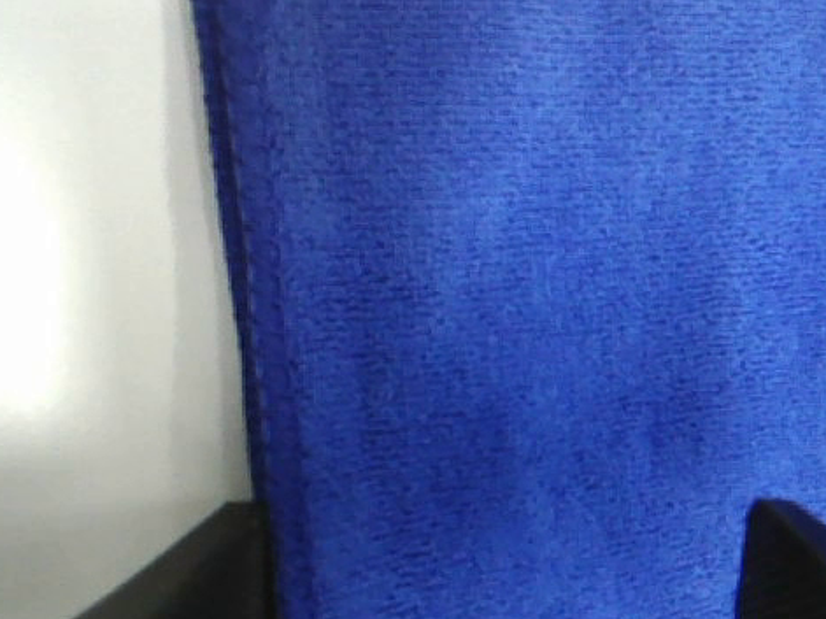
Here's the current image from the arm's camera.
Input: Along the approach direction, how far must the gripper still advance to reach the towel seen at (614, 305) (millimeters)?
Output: about 27 millimeters
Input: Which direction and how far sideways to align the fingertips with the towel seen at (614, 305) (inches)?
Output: right: 0.7 inches
